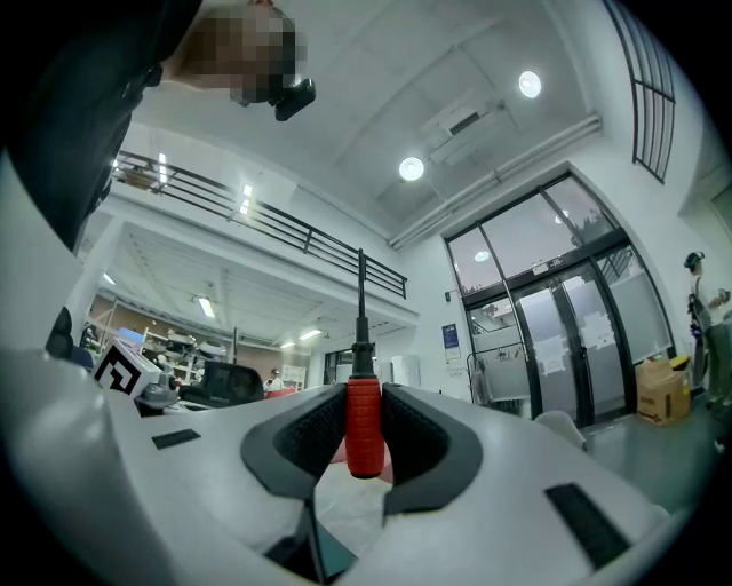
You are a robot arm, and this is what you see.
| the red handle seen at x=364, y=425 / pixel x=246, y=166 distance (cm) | 496 |
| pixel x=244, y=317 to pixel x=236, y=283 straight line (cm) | 166 |
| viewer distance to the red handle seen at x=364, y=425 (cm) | 9 |
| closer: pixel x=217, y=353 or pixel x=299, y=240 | pixel x=217, y=353 |
